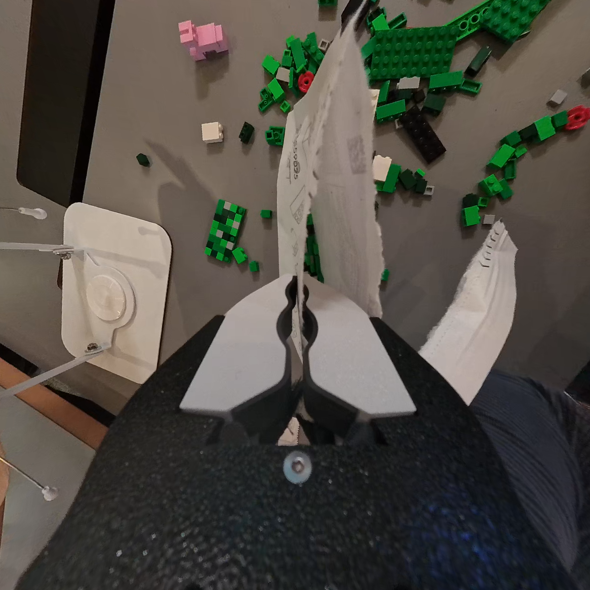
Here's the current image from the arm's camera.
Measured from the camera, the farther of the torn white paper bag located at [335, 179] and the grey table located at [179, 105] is the grey table.
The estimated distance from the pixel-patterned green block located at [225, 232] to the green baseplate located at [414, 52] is 235 millimeters.
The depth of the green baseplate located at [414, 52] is 208 millimeters.
